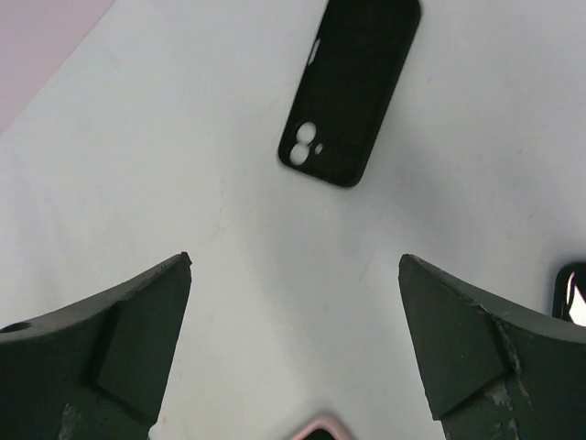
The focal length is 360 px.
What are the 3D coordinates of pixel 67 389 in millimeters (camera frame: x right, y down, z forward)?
(-47, 34, 72)

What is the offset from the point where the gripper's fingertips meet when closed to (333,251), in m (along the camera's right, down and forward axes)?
(0.031, 0.007, 0.145)

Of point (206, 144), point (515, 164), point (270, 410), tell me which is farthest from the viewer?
point (206, 144)

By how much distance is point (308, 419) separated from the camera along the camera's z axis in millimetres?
304

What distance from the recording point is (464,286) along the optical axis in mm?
106

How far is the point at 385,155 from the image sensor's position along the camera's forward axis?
27.6 centimetres

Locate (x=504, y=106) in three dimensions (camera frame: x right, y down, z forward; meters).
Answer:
(0.141, -0.079, 0.241)

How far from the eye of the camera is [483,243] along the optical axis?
0.807 ft

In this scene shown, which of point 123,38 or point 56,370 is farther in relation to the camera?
point 123,38

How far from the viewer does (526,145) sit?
23.5 centimetres

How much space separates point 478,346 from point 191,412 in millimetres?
355

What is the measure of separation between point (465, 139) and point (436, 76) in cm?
5.2

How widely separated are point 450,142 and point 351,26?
0.120 metres

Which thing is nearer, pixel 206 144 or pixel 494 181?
pixel 494 181

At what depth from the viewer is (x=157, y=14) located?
38.3 cm

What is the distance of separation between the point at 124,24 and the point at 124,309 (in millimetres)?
429

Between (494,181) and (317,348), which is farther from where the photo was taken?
(317,348)

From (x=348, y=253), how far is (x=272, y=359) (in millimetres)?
121

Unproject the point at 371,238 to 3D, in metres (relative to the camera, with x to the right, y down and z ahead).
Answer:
(0.058, 0.013, 0.281)

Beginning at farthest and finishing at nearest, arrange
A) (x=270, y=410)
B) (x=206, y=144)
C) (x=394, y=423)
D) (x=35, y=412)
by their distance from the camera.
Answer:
(x=206, y=144)
(x=270, y=410)
(x=394, y=423)
(x=35, y=412)

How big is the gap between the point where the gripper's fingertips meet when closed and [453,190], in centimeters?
15.9

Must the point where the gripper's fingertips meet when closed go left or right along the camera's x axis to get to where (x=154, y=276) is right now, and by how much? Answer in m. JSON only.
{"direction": "left", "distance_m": 0.046}

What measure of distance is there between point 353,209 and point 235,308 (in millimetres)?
147

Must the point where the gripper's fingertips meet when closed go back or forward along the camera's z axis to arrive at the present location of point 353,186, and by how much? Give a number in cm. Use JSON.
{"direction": "forward", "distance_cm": 13.7}

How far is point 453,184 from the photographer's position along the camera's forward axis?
0.255 metres

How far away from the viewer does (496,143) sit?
243 mm

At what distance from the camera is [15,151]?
1.666ft
